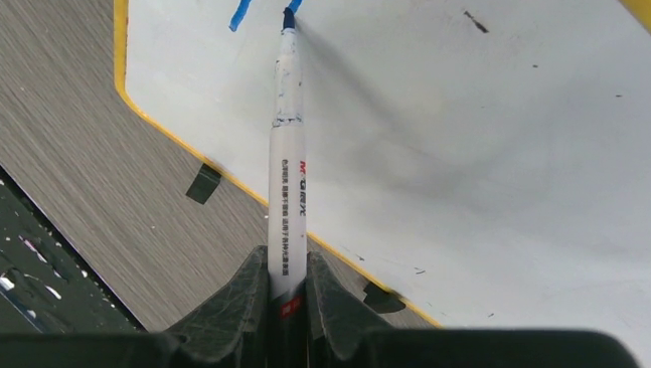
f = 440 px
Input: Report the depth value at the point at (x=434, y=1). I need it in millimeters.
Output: 103 mm
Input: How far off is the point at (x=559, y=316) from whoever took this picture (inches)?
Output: 7.9 in
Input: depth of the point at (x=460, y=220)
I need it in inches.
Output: 6.9 in
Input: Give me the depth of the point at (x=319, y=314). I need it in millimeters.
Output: 88 mm
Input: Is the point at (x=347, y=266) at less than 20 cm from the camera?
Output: No
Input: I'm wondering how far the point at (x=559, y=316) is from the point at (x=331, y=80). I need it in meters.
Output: 0.150 m
